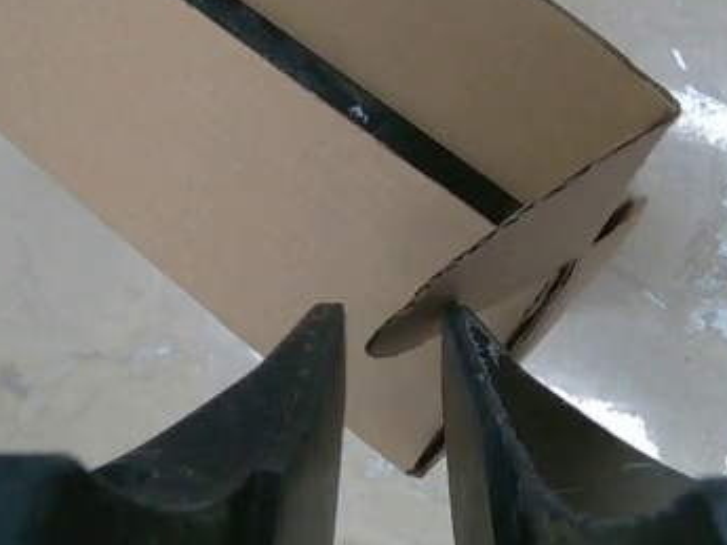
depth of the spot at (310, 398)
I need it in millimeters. 105 mm
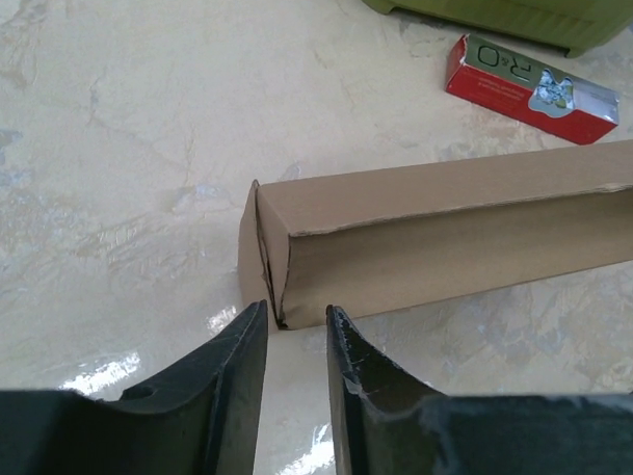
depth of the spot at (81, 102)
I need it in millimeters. 360 mm
